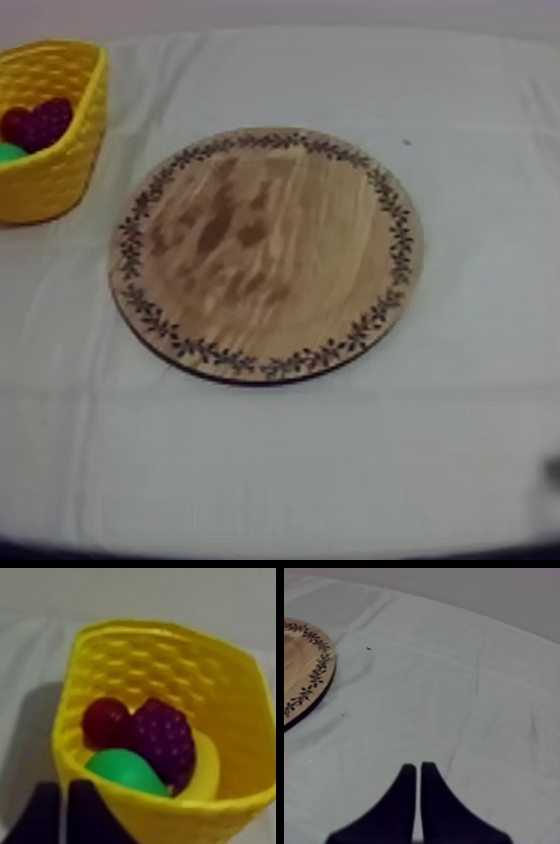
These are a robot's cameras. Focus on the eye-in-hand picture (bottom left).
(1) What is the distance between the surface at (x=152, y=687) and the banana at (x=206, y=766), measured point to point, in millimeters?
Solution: distance from the surface at (x=152, y=687) to the banana at (x=206, y=766) is roughly 119 millimeters
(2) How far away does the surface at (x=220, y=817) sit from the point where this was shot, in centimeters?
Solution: From where the picture was taken, the surface at (x=220, y=817) is about 36.2 centimeters away.
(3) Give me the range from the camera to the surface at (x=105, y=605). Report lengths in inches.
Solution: The range from the camera to the surface at (x=105, y=605) is 28.0 inches.
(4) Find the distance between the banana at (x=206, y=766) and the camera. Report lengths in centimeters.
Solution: Along the camera's viewing axis, the banana at (x=206, y=766) is 49.5 centimeters out.
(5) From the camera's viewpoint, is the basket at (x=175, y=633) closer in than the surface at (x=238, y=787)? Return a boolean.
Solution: False
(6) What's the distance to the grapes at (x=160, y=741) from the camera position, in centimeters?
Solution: Along the camera's viewing axis, the grapes at (x=160, y=741) is 47.2 centimeters out.
